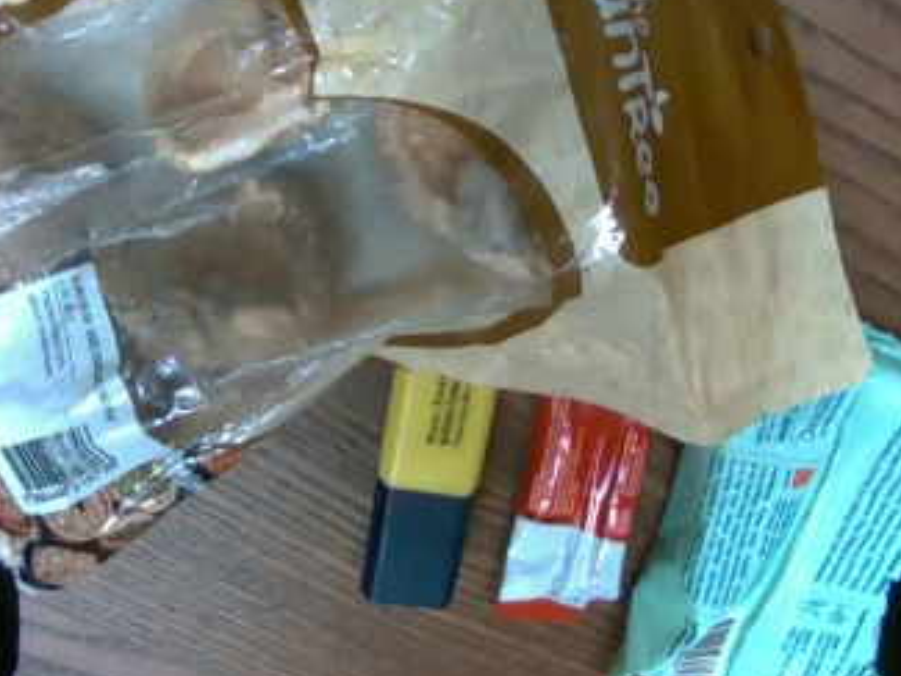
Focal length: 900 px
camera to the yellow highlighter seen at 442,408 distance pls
0.212 metres.
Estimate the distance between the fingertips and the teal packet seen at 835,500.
0.151 metres.
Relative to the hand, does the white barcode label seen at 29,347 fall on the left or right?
Left.
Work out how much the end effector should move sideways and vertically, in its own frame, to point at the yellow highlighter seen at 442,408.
Left 0.004 metres / down 0.045 metres.
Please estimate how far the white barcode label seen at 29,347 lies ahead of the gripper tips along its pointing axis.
0.086 metres.
